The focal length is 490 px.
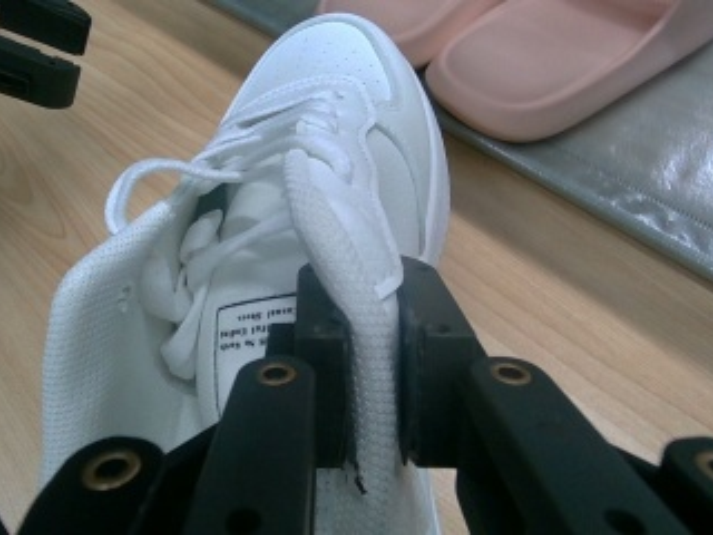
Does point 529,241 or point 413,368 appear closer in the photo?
point 413,368

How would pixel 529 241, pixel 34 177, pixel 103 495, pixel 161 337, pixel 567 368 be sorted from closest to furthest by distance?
pixel 103 495
pixel 161 337
pixel 567 368
pixel 529 241
pixel 34 177

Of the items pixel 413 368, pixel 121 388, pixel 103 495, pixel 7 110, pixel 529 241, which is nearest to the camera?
pixel 103 495

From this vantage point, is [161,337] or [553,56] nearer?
[161,337]

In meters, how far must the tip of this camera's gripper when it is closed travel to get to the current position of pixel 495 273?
0.156

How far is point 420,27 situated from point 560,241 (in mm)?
152

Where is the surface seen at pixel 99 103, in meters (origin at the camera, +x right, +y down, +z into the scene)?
(-0.177, -0.113, 0.319)

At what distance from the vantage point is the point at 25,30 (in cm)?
22.9

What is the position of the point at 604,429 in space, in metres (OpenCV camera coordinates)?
(0.107, 0.070, 0.216)

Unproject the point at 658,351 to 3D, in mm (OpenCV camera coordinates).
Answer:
(138, 39, 232)

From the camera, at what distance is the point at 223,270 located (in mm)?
138

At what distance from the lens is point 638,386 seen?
0.224 m

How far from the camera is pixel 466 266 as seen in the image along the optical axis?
0.835 feet

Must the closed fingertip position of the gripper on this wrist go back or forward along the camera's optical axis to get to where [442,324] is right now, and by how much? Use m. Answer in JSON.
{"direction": "back", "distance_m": 0.032}

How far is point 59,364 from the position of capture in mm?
91

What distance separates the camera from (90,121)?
1.024ft

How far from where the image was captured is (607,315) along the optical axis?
241 millimetres

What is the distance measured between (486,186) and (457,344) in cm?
21.6

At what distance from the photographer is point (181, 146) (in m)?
0.299

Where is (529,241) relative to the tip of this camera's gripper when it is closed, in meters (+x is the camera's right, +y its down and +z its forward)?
(0.089, -0.020, 0.148)

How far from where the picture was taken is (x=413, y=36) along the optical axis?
0.292 meters

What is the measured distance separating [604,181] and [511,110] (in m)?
0.064

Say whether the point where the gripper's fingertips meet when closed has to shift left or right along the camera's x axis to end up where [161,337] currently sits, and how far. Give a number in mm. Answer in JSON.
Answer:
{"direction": "left", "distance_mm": 54}

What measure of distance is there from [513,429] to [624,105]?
300 mm

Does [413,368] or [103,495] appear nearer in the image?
[103,495]

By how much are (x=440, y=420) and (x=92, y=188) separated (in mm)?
281

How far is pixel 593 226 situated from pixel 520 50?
0.108 meters
